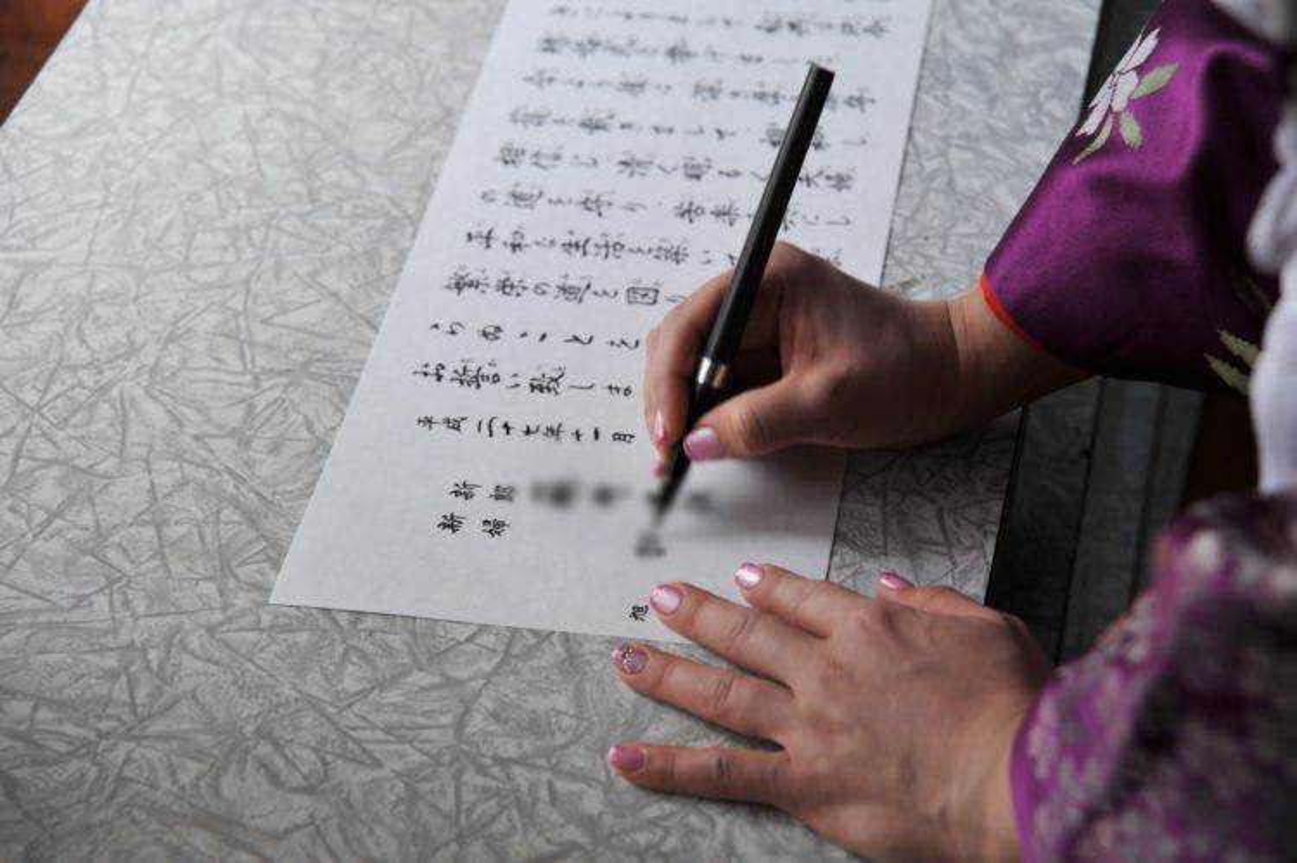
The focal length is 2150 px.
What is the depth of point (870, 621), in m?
0.643
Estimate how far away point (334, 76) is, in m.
0.841
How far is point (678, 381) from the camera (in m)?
0.697
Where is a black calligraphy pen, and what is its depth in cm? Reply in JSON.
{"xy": [747, 275], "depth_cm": 69.2}
